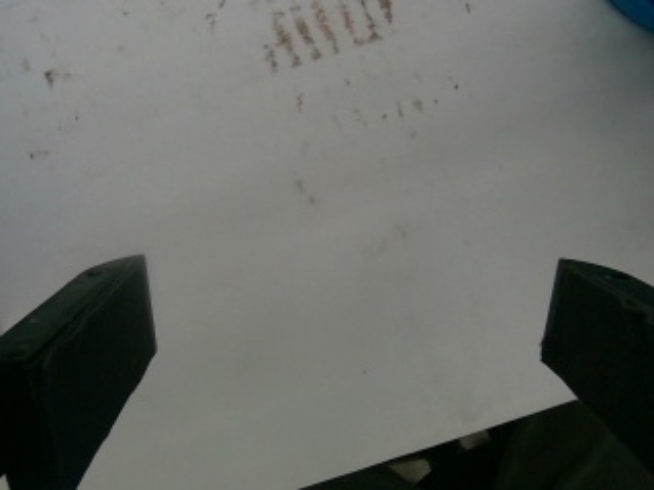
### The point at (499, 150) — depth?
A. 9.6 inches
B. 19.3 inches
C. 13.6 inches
A

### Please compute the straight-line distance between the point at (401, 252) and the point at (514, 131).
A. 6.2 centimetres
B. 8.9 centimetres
B

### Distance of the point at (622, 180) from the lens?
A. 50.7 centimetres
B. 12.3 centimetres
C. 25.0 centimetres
C

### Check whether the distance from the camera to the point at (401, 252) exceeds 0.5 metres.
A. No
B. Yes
A

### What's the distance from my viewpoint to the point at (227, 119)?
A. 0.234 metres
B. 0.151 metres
A

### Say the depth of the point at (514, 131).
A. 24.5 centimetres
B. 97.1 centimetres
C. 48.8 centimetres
A

